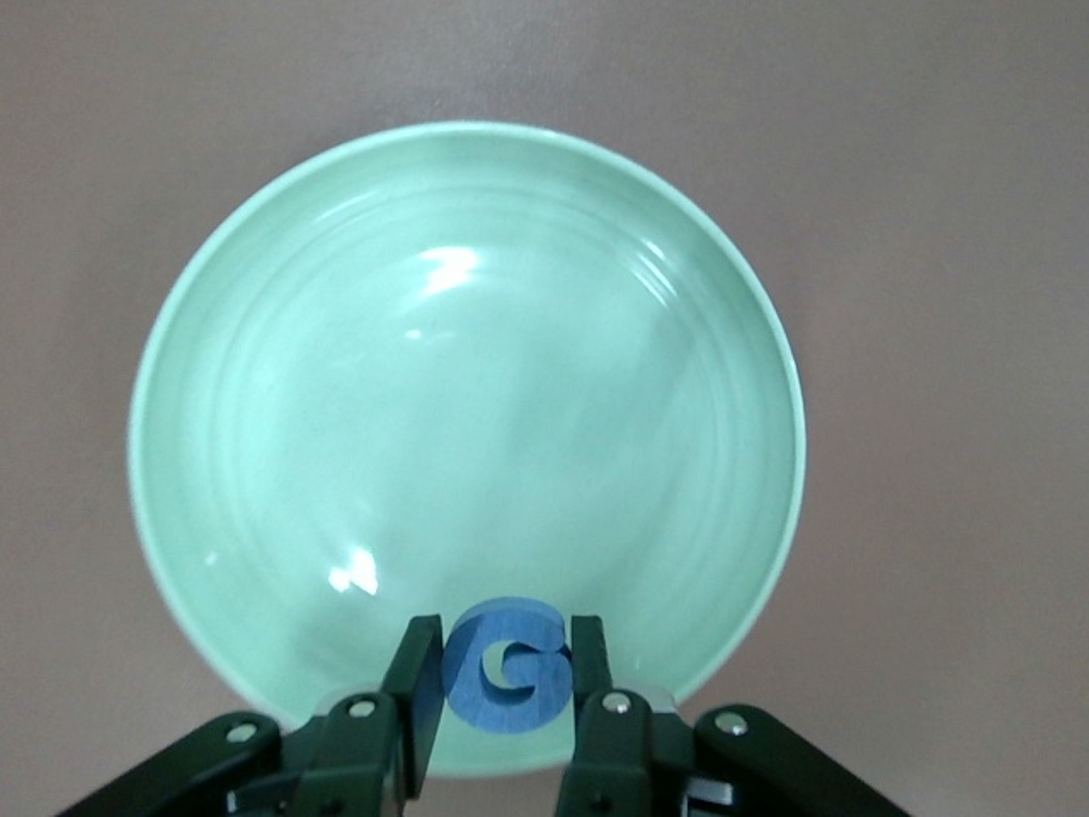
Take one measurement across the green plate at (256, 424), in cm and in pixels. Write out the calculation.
Real size ≈ 19.3 cm
Edges: (130, 440), (801, 396)
Apparent size = √((801 − 130)² + (440 − 396)²) = 672 px
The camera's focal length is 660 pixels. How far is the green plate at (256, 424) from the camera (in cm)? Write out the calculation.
Depth = focal length × real size / apparent size = 660 × 19.3 / 672 = 19.0 cm
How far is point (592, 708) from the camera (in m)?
0.12
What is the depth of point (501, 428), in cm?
21.6
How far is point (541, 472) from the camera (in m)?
0.22
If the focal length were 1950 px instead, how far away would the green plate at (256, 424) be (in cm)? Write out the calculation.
Depth = focal length × real size / apparent size = 1950 × 19.3 / 672 = 56.0 cm
